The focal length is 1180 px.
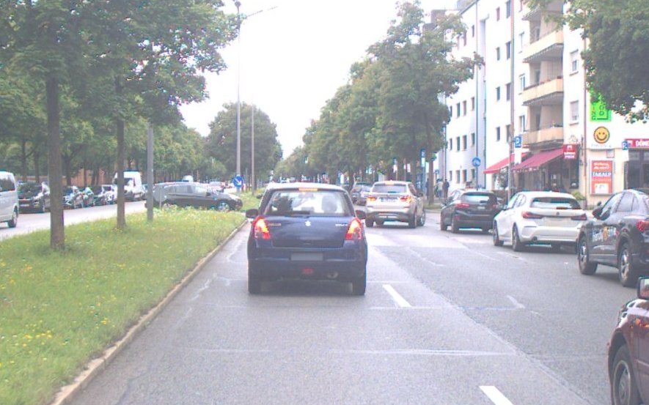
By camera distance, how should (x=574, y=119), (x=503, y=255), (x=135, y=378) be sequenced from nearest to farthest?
1. (x=135, y=378)
2. (x=503, y=255)
3. (x=574, y=119)

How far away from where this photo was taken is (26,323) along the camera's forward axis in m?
10.5

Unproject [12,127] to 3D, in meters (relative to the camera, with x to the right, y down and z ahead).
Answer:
(-18.48, -4.22, 69.95)

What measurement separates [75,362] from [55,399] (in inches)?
48.6

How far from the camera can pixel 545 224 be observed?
28.8 metres

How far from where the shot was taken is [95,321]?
429 inches

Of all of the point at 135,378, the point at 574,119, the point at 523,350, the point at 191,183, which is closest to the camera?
the point at 135,378

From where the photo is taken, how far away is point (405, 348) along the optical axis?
36.6 feet

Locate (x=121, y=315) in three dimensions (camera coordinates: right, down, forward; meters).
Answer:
(-2.01, 1.07, 11.72)

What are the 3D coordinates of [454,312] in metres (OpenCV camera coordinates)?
(1.60, 1.29, 14.65)

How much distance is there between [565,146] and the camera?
66033 mm

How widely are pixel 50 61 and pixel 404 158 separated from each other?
201 feet

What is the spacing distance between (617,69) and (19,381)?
30.3 meters

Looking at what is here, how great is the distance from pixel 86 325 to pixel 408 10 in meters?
61.3

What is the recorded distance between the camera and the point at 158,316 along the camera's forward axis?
1334 centimetres

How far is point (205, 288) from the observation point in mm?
17394

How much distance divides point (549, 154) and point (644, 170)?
6.73 meters

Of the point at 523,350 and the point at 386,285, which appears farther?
the point at 386,285

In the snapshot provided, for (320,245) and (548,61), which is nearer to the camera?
(320,245)

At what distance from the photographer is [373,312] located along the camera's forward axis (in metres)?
14.4

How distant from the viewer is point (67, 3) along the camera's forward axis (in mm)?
17461

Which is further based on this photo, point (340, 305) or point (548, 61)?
point (548, 61)

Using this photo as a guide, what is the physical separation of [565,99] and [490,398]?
63.2 m
